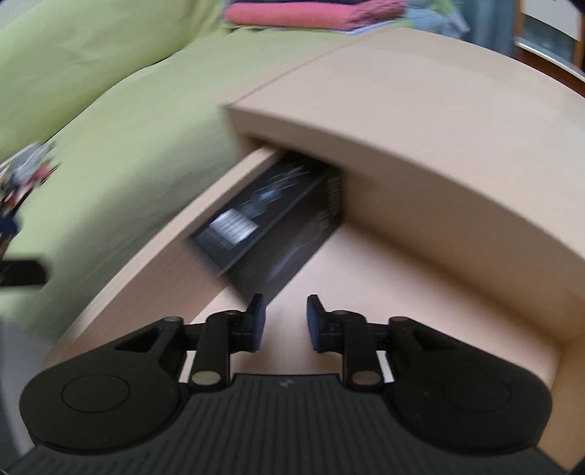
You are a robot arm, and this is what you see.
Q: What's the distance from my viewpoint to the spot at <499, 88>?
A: 15.7 cm
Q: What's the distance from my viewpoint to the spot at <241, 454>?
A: 3.5 cm
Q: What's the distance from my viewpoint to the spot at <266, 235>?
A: 17.4 cm
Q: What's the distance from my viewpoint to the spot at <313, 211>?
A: 20.3 cm
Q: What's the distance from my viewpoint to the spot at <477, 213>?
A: 11.3 cm
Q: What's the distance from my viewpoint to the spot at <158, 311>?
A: 19.2 cm
